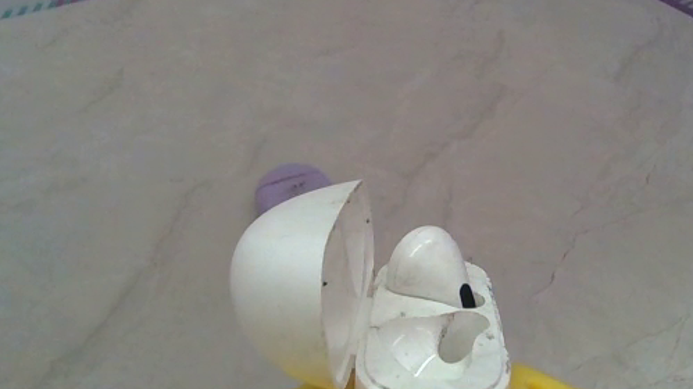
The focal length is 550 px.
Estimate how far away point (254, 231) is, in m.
0.072
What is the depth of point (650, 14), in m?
0.632
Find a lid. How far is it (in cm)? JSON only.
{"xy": [304, 257], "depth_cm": 6.5}
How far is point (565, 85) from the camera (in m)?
0.505
